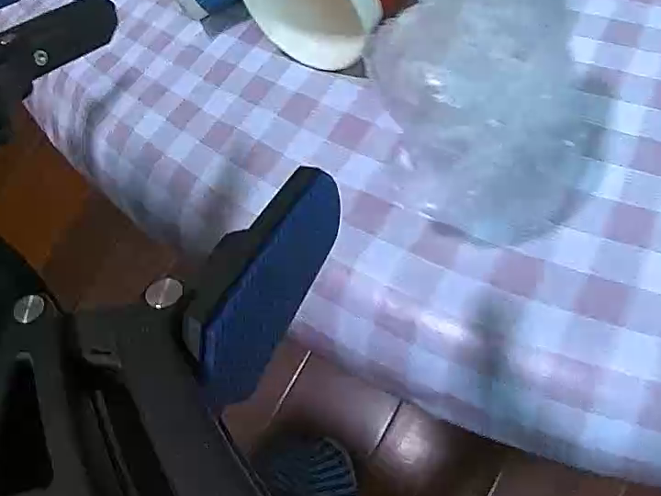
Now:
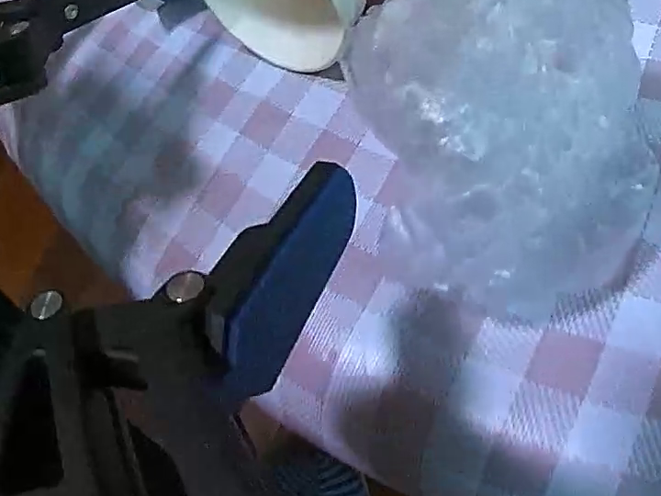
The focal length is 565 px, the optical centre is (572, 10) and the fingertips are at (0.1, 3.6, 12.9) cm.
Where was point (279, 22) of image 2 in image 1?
[310, 33]
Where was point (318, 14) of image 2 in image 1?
[343, 26]
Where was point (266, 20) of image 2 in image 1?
[299, 31]
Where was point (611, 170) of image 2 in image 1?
[551, 131]
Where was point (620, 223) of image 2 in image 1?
[559, 172]
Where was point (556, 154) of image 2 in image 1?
[512, 115]
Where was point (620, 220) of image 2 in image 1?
[559, 169]
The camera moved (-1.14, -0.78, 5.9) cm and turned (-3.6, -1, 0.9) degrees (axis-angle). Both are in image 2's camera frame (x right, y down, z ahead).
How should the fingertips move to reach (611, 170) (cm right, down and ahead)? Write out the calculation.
Match in image 1: (551, 131)
Lens distortion: small
Without the rotation = (551, 131) rotated by (3.6, 1, -0.9) degrees = (563, 95)
Shift in y = 95 - 170 = -75 px
Pixels from centre = 95 - 10 = 85 px
Depth = (focal length × move down - pixels from centre × move ahead) / shift = (565 × (-0.78) - 85 × 5.9) / (-75) = (-440.7 - 501.5) / (-75) = -942.2 / (-75) = 12.6 cm
Right of the camera = (x - centre x) × depth / focal length = (611 - 572) × 12.6 / 565 = 0.9 cm
Down from the camera = (y - centre y) × depth / focal length = (170 - 10) × 12.6 / 565 = 3.6 cm
From the fingertips = (right, down, depth) - fingertips = (0.9, 3.6, 12.6) - (0.1, 3.6, 12.9) = (0.8, 0.0, -0.3) cm
Is that point where the fingertips would close? yes
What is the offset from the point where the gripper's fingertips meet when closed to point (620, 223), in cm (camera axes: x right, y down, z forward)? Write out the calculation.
Match in image 1: (559, 172)
Lens distortion: small
Without the rotation = (559, 172) rotated by (3.6, 1, -0.9) degrees = (571, 134)
Shift in y = 134 - 223 = -89 px
Pixels from centre = 134 - 10 = 124 px
Depth = (focal length × move down - pixels from centre × move ahead) / shift = (565 × (-0.78) - 124 × 5.9) / (-89) = (-440.7 - 731.6) / (-89) = -1172.3 / (-89) = 13.2 cm
Right of the camera ≈ 1.2 cm
Down from the camera ≈ 5.2 cm
From the fingertips = (right, down, depth) - fingertips = (1.2, 5.2, 13.2) - (0.1, 3.6, 12.9) = (1.1, 1.6, 0.3) cm
Is that point where the fingertips would close? maybe
